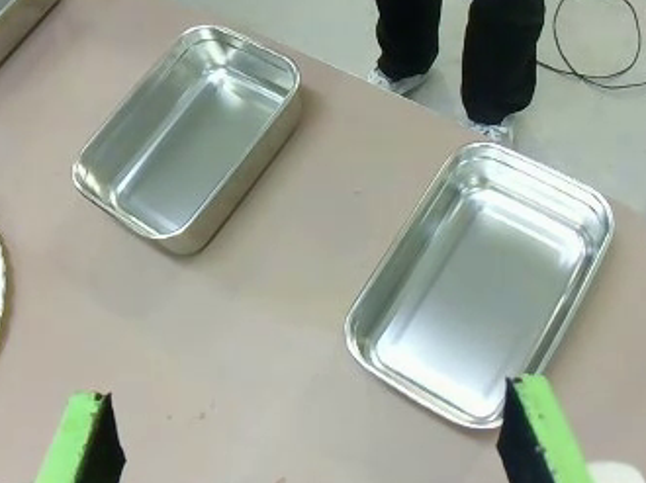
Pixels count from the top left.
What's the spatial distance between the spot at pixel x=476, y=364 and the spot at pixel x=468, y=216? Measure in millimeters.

114mm.

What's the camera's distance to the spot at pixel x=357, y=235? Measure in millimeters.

549mm.

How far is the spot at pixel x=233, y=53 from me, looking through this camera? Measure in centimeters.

59.4cm.

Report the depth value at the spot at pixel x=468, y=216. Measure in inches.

21.0in.

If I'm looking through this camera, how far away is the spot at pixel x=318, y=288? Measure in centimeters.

53.9cm.

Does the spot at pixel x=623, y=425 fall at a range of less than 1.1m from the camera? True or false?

True.

